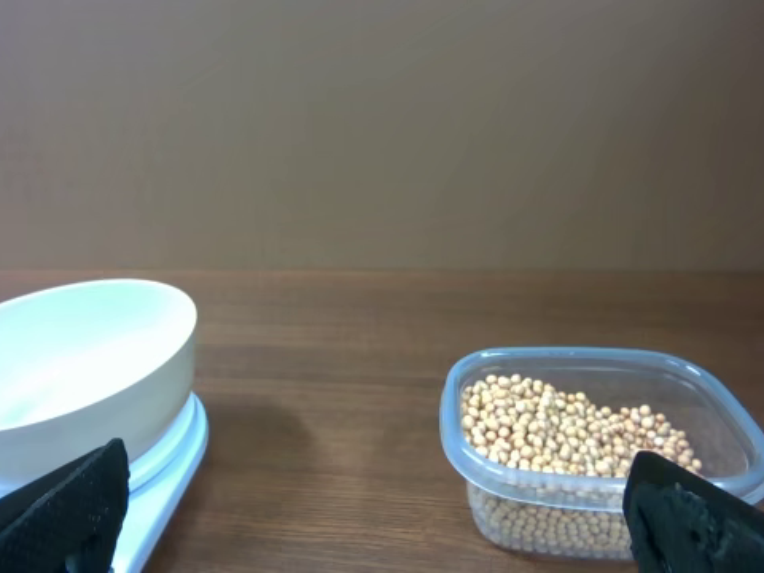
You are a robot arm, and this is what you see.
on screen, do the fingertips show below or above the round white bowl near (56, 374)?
below
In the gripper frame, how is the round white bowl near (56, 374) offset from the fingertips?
23.3 cm to the left / 14.0 cm down / 23.5 cm forward
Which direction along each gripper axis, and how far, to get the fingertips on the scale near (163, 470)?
13.2 cm to the left / 16.2 cm down / 16.6 cm forward
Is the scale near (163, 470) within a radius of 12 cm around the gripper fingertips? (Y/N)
N
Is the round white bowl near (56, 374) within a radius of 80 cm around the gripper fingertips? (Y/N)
Y
